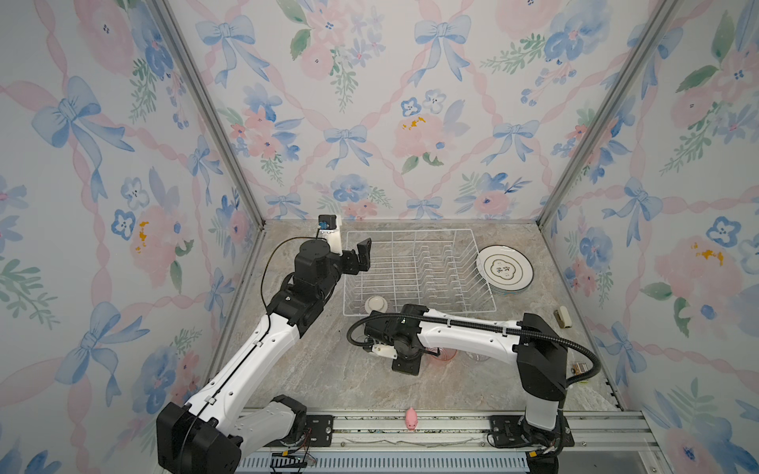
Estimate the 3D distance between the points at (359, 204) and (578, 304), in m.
0.89
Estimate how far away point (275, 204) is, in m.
1.20
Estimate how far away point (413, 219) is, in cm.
126.7
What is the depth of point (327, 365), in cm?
86.4
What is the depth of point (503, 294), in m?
1.00
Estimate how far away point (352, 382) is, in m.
0.83
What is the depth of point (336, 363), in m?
0.87
